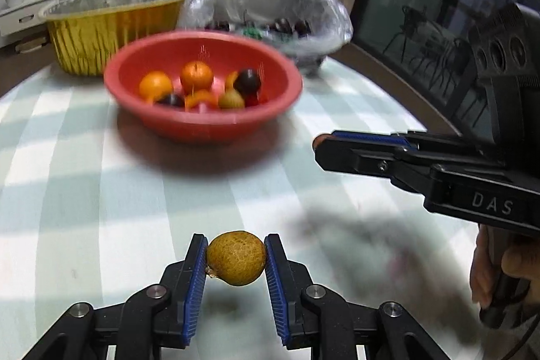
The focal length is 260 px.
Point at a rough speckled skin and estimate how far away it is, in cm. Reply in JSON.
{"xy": [236, 259], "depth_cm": 10.4}
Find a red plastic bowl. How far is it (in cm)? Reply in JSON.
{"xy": [202, 85], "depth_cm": 27.9}
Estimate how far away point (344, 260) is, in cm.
18.2
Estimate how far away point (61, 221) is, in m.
0.165
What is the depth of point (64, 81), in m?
0.289
